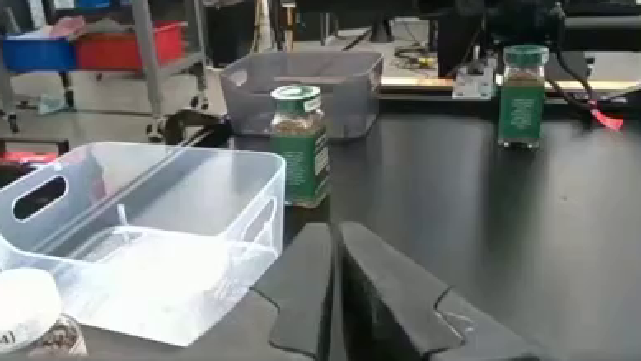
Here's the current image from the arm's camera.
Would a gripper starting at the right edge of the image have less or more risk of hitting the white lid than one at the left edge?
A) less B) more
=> A) less
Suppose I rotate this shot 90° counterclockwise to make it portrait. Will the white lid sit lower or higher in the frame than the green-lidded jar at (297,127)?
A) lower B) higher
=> A) lower
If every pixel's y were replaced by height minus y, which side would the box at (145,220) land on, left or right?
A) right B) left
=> B) left
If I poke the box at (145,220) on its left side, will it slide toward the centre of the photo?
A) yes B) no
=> A) yes
